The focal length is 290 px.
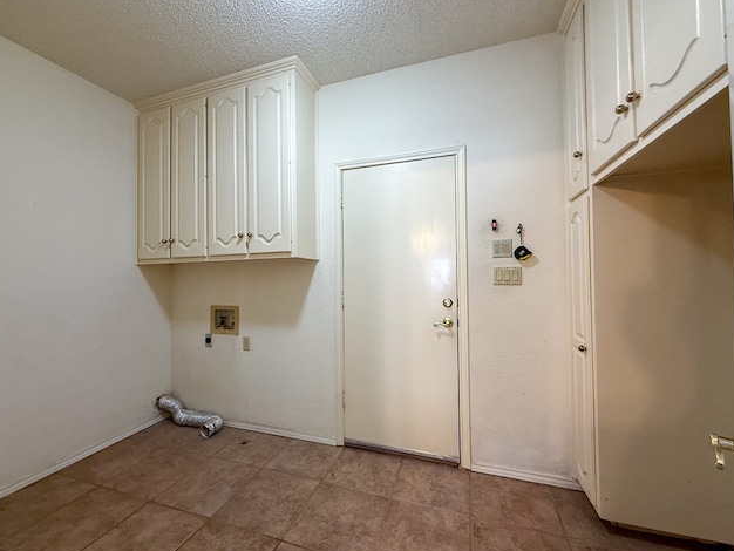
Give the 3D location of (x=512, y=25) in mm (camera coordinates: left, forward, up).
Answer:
(-803, 1583, 1377)

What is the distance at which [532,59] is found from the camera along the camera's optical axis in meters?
1.68

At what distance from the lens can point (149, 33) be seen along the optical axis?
62.6 inches

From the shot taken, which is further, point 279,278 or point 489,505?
point 279,278

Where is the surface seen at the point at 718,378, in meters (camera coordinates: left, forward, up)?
(-1.42, 1.16, -0.41)

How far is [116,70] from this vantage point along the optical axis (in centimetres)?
188

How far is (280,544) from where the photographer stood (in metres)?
1.26

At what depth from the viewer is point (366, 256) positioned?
196 cm

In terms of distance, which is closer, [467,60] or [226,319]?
[467,60]

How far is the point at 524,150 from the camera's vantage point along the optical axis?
1683mm

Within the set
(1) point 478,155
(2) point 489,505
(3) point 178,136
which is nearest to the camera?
(2) point 489,505

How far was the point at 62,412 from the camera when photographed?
180 centimetres

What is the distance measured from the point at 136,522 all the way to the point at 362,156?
236cm

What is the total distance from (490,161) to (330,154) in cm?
107

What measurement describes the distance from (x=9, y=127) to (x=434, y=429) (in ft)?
10.0

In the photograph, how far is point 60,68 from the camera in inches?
71.9

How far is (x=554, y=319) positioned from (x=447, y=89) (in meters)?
1.54

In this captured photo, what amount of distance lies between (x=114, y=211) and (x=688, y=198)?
3.32m

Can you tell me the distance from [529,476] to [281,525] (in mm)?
1373

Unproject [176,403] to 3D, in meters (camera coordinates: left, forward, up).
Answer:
(1.56, 2.33, -1.05)

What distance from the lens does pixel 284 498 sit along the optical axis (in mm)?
1526

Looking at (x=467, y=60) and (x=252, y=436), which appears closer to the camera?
(x=467, y=60)

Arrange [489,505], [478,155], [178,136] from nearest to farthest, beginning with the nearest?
[489,505], [478,155], [178,136]
